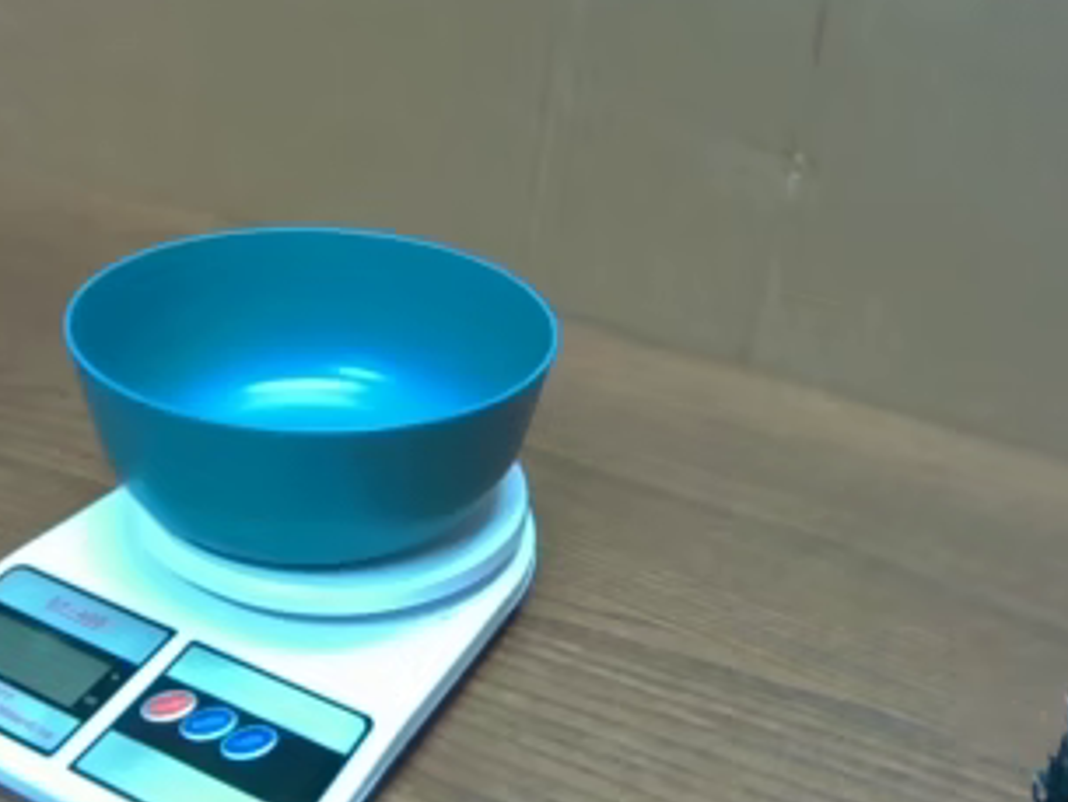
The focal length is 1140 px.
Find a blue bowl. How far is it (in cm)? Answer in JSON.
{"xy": [309, 362], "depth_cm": 47.2}
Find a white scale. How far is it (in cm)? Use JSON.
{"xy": [176, 691], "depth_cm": 33.7}
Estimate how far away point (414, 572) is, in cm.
36.9
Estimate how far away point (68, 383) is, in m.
0.547
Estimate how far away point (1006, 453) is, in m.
0.579
